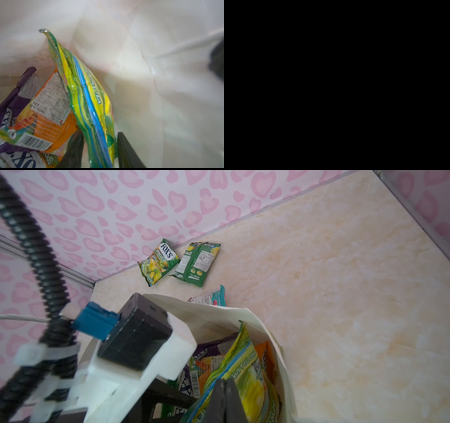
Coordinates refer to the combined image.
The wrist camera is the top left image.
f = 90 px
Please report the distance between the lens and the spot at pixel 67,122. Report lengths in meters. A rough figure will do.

0.12 meters

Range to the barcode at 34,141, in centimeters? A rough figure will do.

10 centimeters

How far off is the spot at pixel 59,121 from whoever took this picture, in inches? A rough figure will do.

5 inches

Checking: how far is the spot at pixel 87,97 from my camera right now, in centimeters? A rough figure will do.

7 centimeters

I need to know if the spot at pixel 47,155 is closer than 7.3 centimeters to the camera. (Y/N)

N

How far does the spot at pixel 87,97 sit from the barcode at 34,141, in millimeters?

97 millimeters

